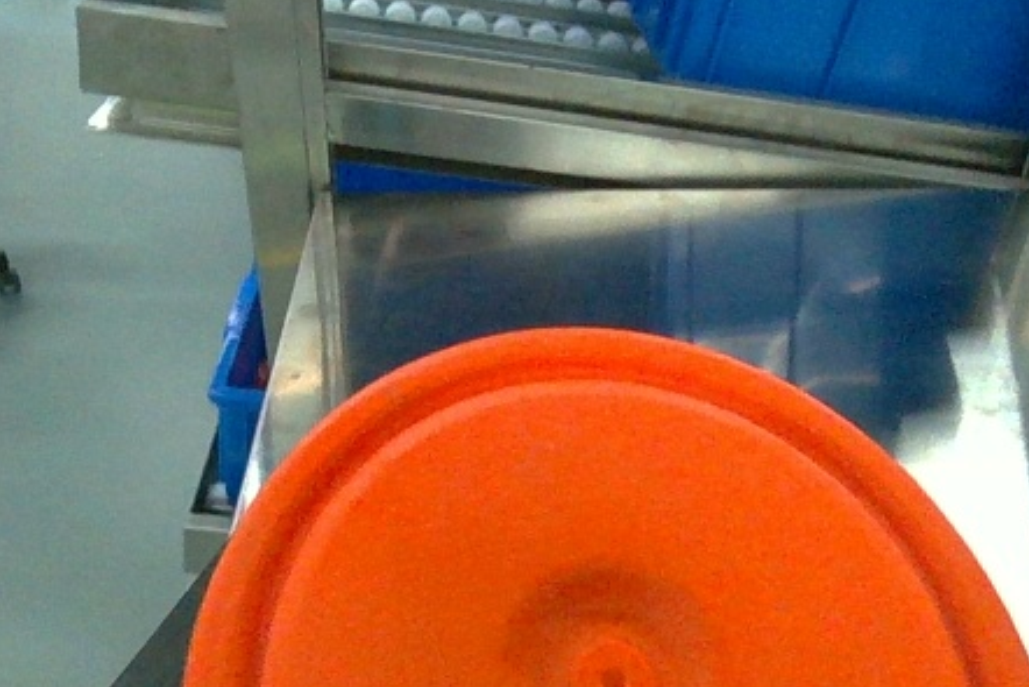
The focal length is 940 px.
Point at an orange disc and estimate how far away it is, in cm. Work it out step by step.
Pixel: (580, 583)
Edge pixels: (210, 584), (990, 584)
Apparent span = 990 - 210 = 780 px
Actual span: about 5.5 cm
Distance = focal length * actual span / apparent span = 940 * 5.5 / 780 = 6.6 cm
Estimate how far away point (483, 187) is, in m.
0.764
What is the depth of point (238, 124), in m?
0.758
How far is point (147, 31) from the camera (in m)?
0.705
